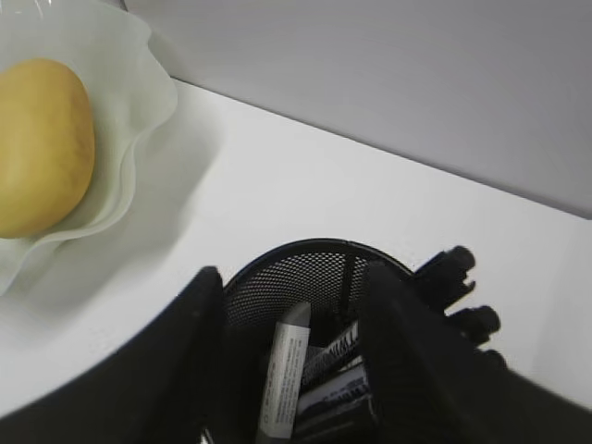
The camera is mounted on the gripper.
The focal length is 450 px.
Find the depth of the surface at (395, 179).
27.1cm
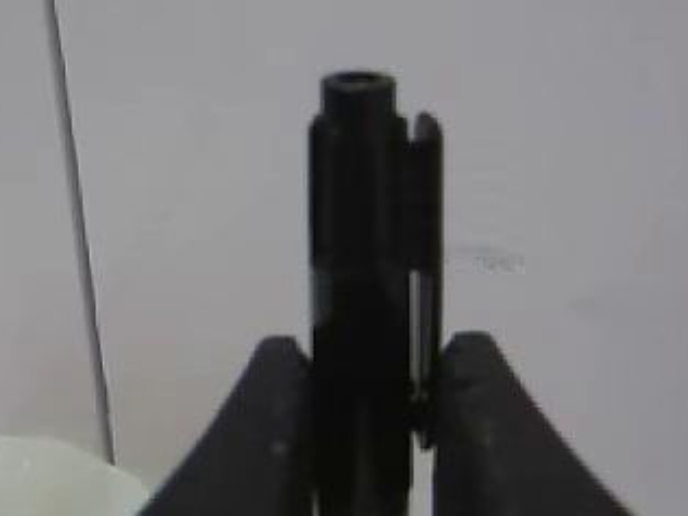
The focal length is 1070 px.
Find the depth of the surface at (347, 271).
10.4cm
